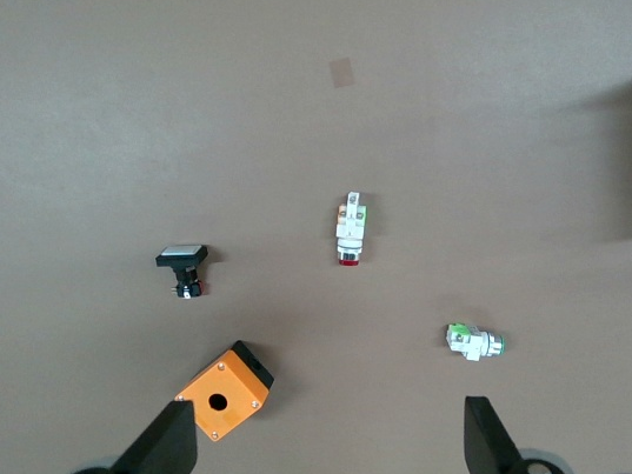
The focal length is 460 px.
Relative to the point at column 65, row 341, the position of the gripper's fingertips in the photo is lower.
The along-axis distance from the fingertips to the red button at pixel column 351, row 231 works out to 34.3 centimeters.
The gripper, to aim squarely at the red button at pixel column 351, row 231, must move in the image up.
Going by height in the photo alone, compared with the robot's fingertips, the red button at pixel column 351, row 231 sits higher.
